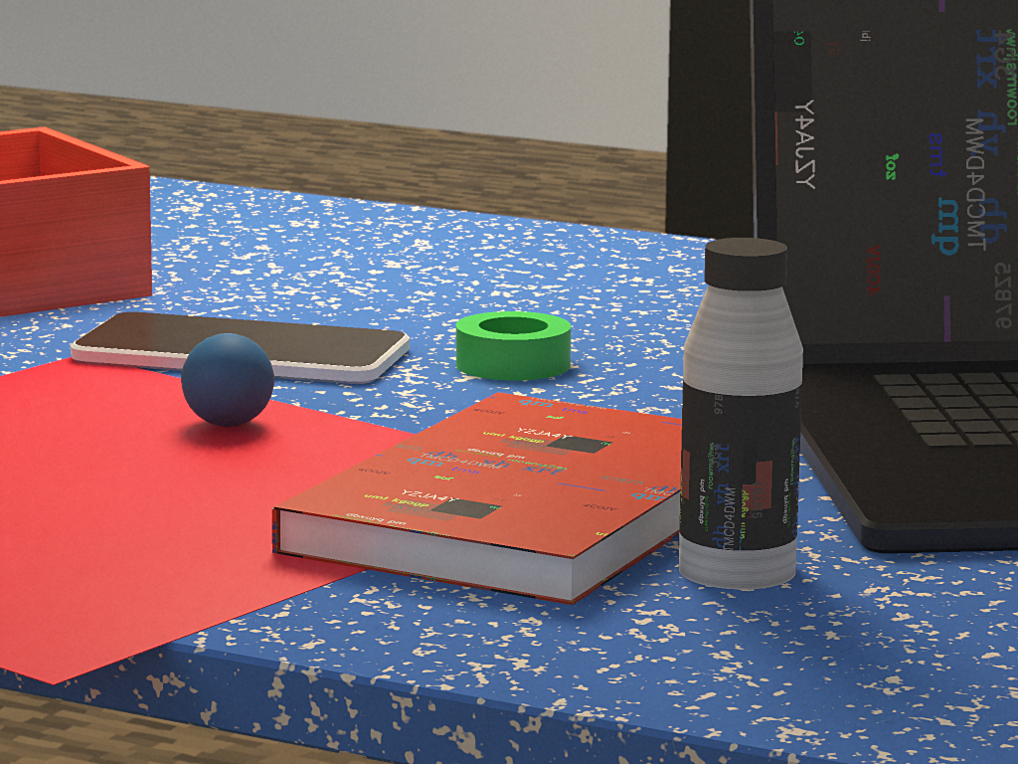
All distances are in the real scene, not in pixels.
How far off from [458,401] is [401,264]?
265mm

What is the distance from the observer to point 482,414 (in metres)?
1.38

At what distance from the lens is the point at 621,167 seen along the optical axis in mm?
6106

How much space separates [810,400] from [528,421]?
13.6 centimetres

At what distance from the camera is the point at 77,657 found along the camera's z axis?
114.6 cm

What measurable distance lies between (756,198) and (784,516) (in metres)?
0.29

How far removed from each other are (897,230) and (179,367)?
13.01 inches

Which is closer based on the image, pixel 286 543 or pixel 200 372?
pixel 286 543

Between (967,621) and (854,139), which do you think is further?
(854,139)

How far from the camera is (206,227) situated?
5.909ft

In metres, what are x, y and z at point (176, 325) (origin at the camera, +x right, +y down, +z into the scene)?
(-0.156, -0.026, 1.558)

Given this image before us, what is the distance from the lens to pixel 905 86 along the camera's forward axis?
149.1cm

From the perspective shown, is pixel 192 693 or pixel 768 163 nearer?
pixel 192 693

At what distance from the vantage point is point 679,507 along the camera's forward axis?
1285 mm

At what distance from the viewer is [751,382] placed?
3.944 ft

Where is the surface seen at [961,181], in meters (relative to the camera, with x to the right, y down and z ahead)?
(0.204, -0.090, 1.494)

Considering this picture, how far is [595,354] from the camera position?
1.55m
